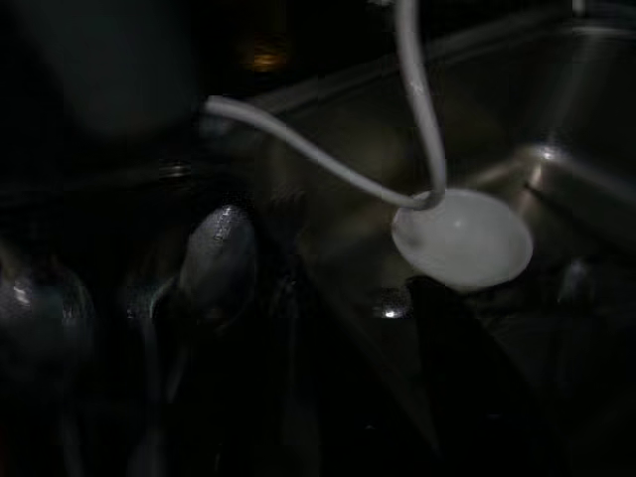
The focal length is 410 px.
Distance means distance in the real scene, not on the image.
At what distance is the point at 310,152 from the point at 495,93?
277 mm

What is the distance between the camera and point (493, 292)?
1.449 feet

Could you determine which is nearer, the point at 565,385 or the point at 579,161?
the point at 565,385

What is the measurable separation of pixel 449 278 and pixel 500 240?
8.3 cm

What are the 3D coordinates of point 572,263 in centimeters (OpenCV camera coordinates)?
(29.0, 2.9, 46.4)

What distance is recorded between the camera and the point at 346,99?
1.270ft

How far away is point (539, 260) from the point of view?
1.543 feet

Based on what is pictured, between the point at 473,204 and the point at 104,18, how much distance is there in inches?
16.89

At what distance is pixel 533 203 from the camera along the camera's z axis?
53.6cm

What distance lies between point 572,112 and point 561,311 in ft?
0.901

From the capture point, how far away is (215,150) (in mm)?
318

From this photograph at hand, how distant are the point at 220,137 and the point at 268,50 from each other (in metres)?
0.125

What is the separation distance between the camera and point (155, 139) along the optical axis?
309 mm

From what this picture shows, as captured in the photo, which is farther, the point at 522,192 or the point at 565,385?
the point at 522,192

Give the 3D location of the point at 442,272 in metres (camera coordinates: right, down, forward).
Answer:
(0.136, 0.039, 0.456)

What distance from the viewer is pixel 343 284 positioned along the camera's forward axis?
458 mm

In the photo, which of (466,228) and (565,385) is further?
(466,228)

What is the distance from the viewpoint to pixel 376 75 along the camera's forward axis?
0.396 metres

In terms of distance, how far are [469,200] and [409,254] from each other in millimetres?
119

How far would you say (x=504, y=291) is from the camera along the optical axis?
0.442 m

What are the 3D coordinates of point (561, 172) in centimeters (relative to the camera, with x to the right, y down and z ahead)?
(32.9, -9.0, 55.0)
